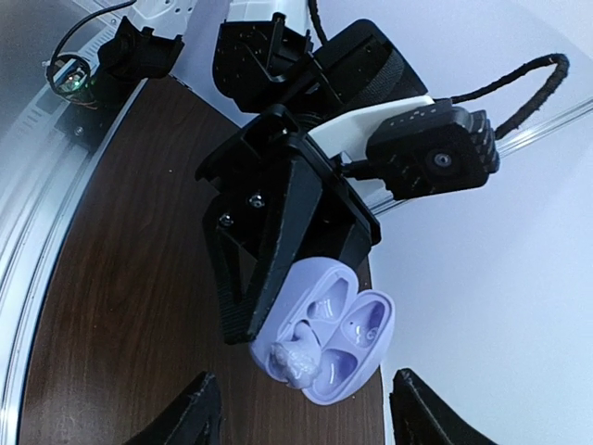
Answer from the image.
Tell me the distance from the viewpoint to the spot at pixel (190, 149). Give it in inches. 19.3
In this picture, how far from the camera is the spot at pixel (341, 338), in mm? 109
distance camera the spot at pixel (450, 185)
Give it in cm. 12.4
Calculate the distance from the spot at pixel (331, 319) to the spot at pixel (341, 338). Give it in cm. 0.8
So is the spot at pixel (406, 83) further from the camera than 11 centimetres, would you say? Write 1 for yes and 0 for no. 1
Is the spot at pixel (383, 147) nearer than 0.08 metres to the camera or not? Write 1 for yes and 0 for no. 0
